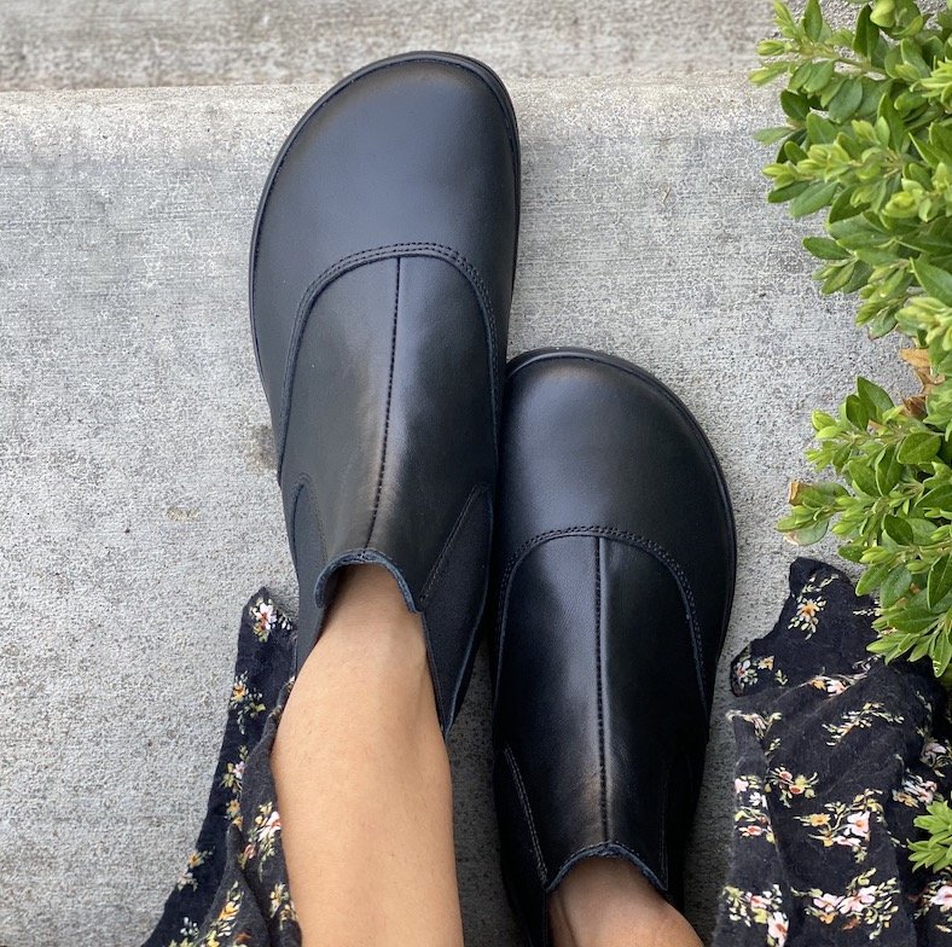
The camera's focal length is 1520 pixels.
1. How far does the black leather boot located at (x=390, y=338) extend at its longest in cm? Digits only.
25.0
2. Planning a pinch grasp on the black leather boot located at (x=390, y=338): how wide is it in cm? Digits only.
9.3
3. If I'm looking through this camera, how far away is the black leather boot located at (x=390, y=338) in cm? Digits only.
55.7
